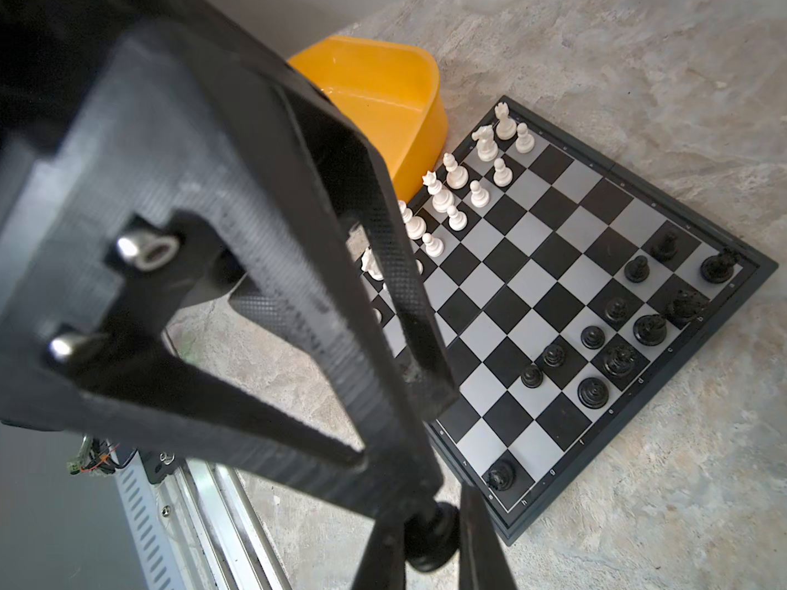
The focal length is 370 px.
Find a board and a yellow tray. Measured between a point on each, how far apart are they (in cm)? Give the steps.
Board: pixel (524, 277), depth ≈ 29.6 cm
Yellow tray: pixel (380, 79), depth ≈ 40.7 cm
Difference in the image plane ≈ 24.8 cm
Depth difference = 40.7 - 29.6 = 11.1 cm
Total distance = √(difference in the image plane² + depth difference²) = √(24.8² + 11.1²) = 27.2 cm
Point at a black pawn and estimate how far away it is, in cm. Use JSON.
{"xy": [638, 268], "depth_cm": 26.3}
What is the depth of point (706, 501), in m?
0.239
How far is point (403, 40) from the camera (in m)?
0.449
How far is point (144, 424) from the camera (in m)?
0.064
